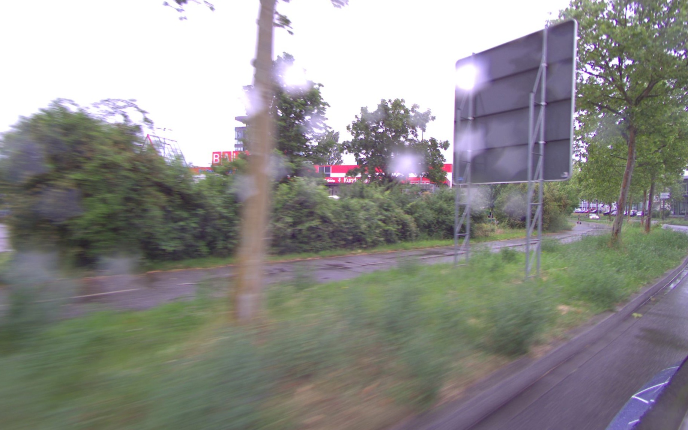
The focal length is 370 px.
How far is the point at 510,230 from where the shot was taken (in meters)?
25.6

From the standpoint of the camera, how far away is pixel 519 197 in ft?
91.1

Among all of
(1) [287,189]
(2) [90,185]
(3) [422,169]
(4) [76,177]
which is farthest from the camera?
(3) [422,169]

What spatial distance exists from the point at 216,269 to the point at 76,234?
2.92 m

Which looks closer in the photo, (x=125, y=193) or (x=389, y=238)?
(x=125, y=193)

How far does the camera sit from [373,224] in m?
14.4

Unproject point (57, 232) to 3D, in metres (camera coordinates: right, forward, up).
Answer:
(-6.40, 8.36, -0.37)

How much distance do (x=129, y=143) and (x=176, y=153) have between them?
75.5 meters

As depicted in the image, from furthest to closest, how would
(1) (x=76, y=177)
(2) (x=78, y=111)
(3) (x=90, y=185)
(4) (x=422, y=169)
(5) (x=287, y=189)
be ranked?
1. (4) (x=422, y=169)
2. (5) (x=287, y=189)
3. (2) (x=78, y=111)
4. (3) (x=90, y=185)
5. (1) (x=76, y=177)

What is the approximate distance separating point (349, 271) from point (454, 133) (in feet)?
14.2

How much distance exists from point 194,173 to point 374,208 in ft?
22.2

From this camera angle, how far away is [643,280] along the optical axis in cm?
747

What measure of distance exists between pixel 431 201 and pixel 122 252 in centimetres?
1472

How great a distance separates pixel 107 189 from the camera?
819cm

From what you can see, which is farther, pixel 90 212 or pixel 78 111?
pixel 78 111

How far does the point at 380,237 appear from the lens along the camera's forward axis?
547 inches

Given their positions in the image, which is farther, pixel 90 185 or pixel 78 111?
pixel 78 111

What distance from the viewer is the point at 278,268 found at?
9312 millimetres

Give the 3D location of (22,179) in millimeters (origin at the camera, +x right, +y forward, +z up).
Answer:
(-6585, 7653, 695)

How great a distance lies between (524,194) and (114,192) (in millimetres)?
27662

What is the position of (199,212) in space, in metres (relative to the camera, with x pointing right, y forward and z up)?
(-3.84, 9.94, 0.07)

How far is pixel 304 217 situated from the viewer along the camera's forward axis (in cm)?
1228

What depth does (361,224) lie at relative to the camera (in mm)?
13713
